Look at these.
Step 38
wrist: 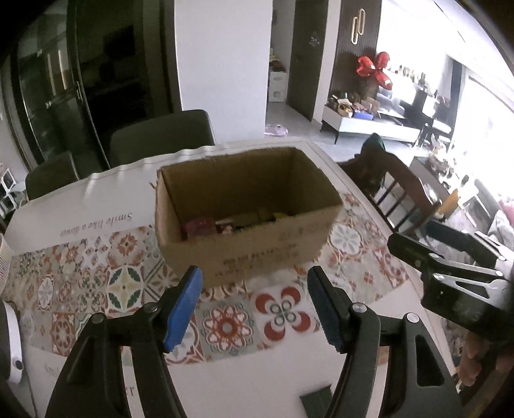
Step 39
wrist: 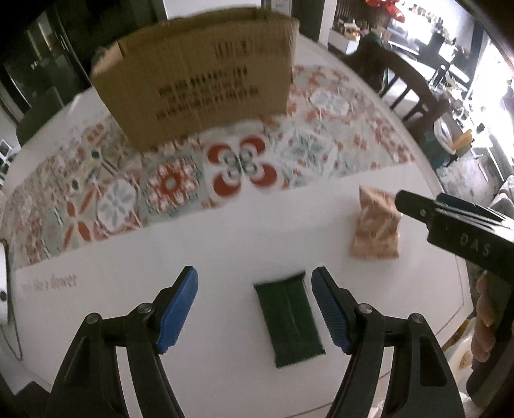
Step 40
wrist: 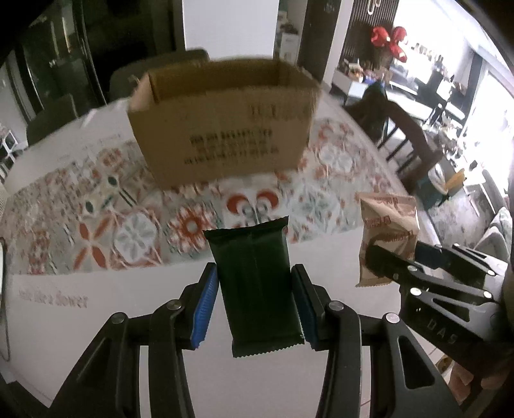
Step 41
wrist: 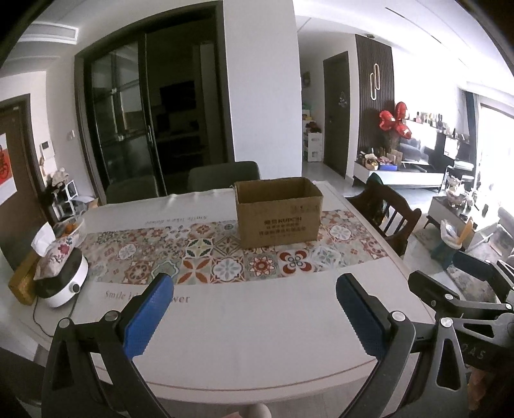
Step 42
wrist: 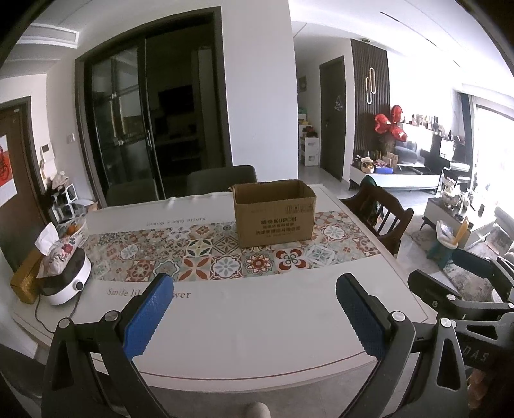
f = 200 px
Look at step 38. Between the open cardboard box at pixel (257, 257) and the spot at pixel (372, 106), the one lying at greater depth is the spot at pixel (372, 106).
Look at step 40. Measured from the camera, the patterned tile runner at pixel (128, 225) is 252 millimeters away.
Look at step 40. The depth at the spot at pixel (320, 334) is 65 millimeters.
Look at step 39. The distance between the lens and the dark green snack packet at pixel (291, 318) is 167 millimeters.
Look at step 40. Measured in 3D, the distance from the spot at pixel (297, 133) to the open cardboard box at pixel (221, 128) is 102 millimeters.
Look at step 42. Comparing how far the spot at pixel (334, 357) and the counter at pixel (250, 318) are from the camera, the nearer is the spot at pixel (334, 357).
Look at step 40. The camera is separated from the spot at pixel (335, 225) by 273 millimeters.
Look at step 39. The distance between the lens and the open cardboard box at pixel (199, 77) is 168 millimeters.
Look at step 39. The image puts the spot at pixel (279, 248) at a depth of 198 millimeters.
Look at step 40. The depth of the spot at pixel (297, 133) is 245 millimeters.
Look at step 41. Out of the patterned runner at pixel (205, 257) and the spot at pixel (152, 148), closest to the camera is the patterned runner at pixel (205, 257).
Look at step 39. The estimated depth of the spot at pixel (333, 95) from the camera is 287 millimeters.
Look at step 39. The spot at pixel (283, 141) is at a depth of 246 millimeters.
